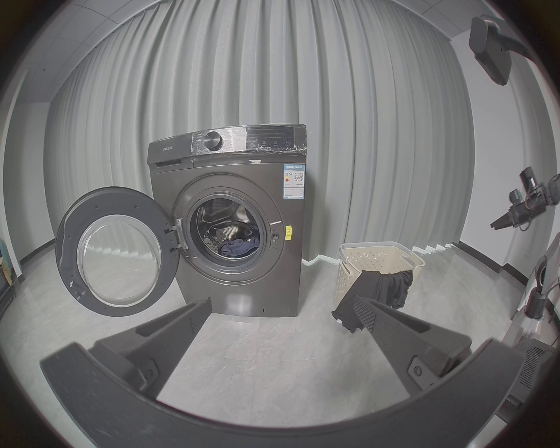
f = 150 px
Which is more close to camera, the spot at (165,243) or the spot at (346,194)? Answer in a sentence.
In the depth comparison of the spot at (165,243) and the spot at (346,194), the closer one is the spot at (165,243).

Which is more close to camera, the spot at (333,276) or the spot at (269,265)? Answer in a sentence.
In the depth comparison of the spot at (333,276) and the spot at (269,265), the closer one is the spot at (269,265).

Which is more close to camera, the spot at (170,131) or the spot at (180,157)? Answer in a sentence.
In the depth comparison of the spot at (170,131) and the spot at (180,157), the closer one is the spot at (180,157).

The spot at (205,239) closer than 40 centimeters to the lens?
no

how far apart the spot at (269,265) and the spot at (346,194)
Answer in a sentence.
A straight line from the spot at (269,265) to the spot at (346,194) would be 78 centimeters long.

Judging from the image, how far is the spot at (333,276) from the spot at (165,243)? Answer in a sentence.
Taking depth into account, the spot at (333,276) and the spot at (165,243) are 102 centimeters apart.

